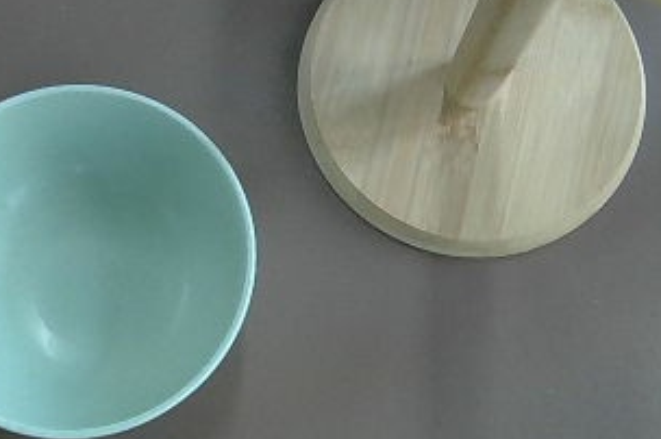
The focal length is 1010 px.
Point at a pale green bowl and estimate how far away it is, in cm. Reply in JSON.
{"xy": [72, 244], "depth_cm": 41.8}
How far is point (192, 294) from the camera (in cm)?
40.1
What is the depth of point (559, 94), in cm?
43.2
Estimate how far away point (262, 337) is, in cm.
42.3
